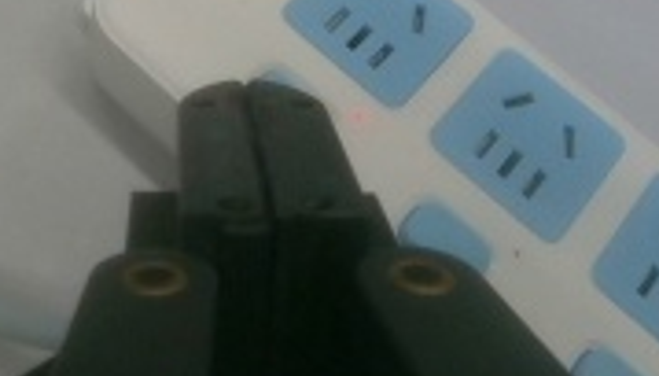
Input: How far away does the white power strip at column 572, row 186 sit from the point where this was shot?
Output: 7.2 inches.
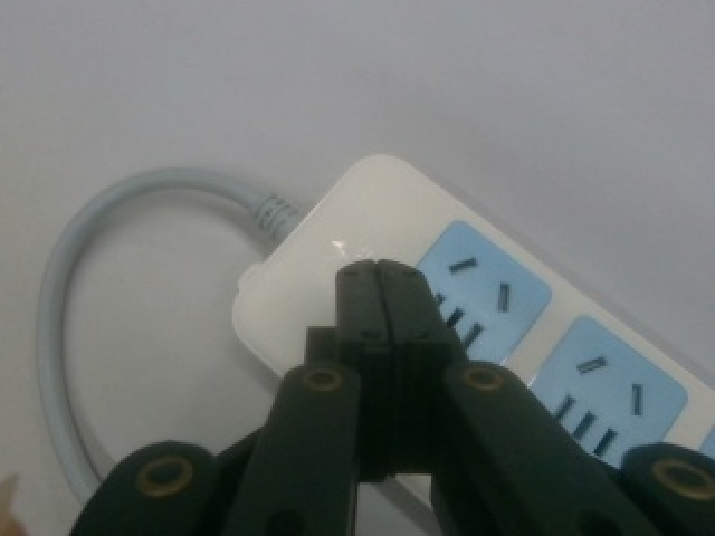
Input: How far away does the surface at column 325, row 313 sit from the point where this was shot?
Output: 5.1 inches.
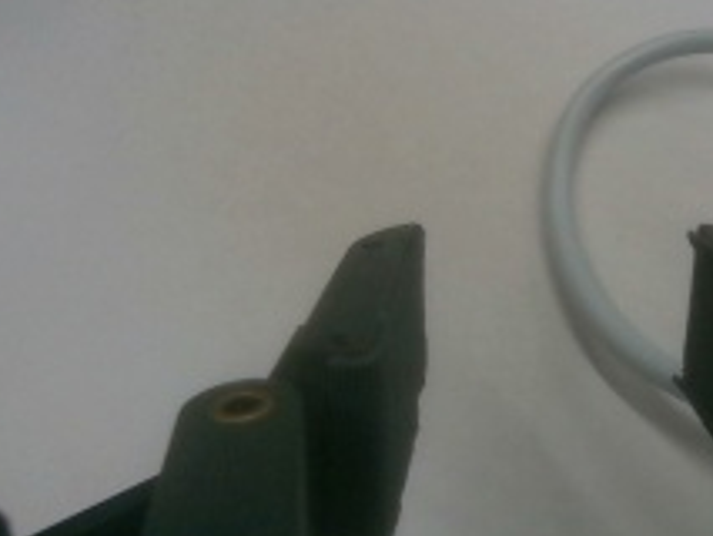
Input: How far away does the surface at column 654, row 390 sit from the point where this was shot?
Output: 5.9 inches.
